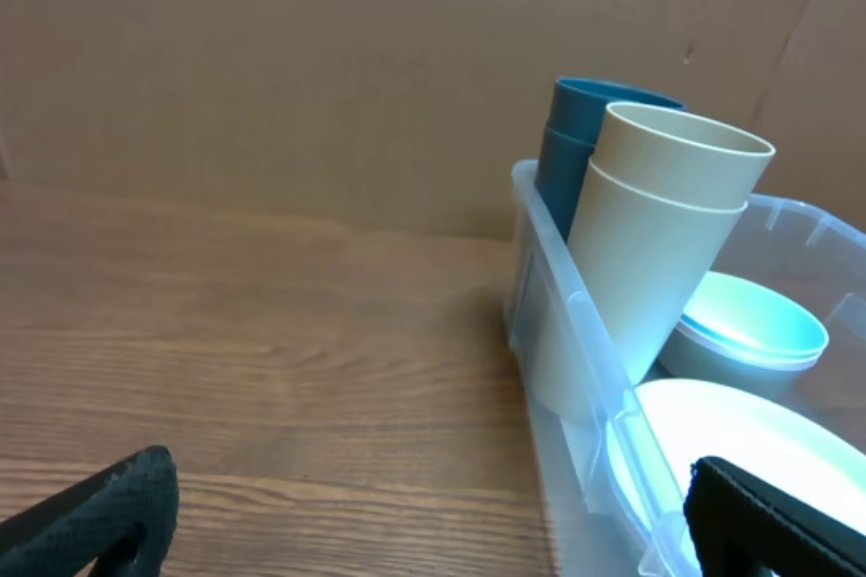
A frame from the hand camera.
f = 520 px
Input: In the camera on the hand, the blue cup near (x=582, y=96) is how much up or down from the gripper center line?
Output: Up 3.6 cm.
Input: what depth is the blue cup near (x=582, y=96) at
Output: Around 33.9 cm.
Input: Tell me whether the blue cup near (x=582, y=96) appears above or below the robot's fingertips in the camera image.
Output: Above.
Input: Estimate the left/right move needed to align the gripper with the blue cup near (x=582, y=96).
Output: Right 9.5 cm.
